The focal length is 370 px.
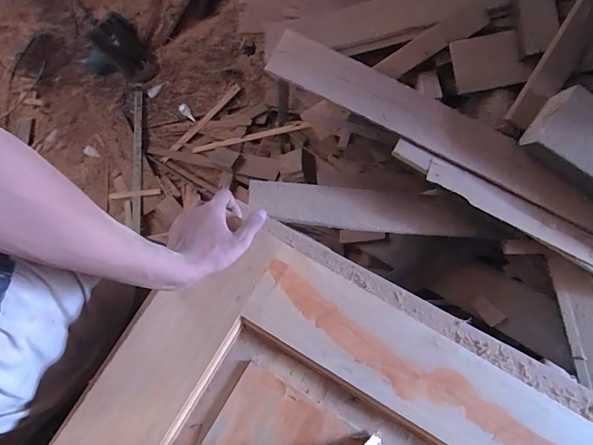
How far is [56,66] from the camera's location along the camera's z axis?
1653 mm

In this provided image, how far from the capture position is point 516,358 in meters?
0.55

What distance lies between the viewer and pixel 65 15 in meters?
1.69

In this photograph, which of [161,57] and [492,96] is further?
[161,57]

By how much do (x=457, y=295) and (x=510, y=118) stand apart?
369mm

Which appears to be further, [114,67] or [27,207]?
[114,67]

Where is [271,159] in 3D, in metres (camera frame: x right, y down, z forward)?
(-0.088, -0.220, 1.291)

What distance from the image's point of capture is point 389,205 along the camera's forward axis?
0.69 m

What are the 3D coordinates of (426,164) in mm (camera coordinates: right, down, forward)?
(227, -101, 639)

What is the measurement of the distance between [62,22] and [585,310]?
2.17 metres

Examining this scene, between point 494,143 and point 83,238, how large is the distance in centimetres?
68.3

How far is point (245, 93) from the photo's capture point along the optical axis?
1451mm

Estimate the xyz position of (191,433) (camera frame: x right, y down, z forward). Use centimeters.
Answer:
(-11.8, 23.6, 41.1)

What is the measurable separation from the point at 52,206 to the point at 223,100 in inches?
51.97

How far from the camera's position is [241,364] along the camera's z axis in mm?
429

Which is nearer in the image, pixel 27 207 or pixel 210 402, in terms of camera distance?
pixel 27 207

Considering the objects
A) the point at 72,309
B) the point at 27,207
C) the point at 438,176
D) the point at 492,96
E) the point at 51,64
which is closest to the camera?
the point at 27,207

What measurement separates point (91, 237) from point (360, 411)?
0.34 meters

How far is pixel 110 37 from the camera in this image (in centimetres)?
149.0

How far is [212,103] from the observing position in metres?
1.52

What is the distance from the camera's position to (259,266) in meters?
0.45

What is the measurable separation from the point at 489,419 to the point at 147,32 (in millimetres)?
1724

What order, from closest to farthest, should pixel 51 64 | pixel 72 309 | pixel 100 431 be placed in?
pixel 100 431 → pixel 72 309 → pixel 51 64
